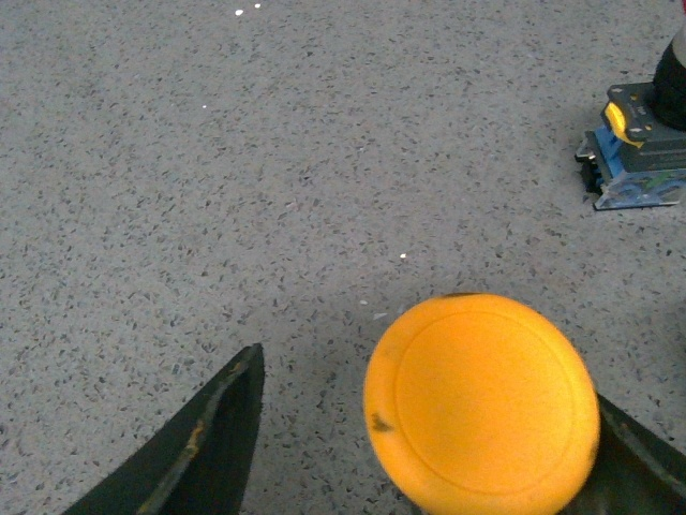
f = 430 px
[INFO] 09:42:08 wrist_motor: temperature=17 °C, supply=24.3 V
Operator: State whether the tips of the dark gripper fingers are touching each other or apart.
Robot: Apart
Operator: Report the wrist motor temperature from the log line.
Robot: The wrist motor temperature is 17 °C.
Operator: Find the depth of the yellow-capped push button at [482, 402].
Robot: 6.8 cm
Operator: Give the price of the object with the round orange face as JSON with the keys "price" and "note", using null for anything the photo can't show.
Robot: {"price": null, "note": "The price can't be told from the photo."}
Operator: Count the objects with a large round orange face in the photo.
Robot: There is one object with a large round orange face.
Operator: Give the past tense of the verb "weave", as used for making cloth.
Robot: Wove
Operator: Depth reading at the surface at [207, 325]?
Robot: 15.7 cm
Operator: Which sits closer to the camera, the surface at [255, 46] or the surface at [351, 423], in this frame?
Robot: The surface at [351, 423]
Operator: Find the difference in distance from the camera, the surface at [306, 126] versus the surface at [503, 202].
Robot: 2.8 cm
